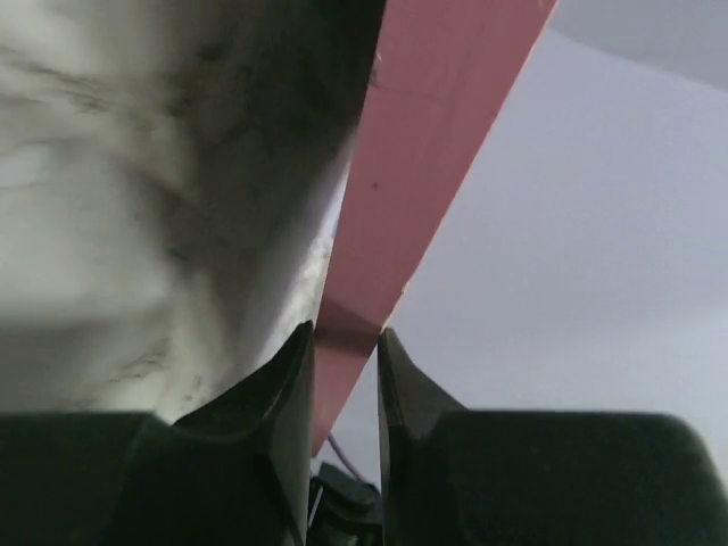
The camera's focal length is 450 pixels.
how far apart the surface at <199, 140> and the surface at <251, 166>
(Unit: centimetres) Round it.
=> The distance is about 5 centimetres.
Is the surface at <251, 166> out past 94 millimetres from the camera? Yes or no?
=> yes
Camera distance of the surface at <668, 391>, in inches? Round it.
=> Depth: 29 inches.
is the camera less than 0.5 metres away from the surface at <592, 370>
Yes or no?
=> no
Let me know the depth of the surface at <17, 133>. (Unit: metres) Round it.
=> It's 0.07 metres away.
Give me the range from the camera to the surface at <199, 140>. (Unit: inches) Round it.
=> Looks like 5 inches.
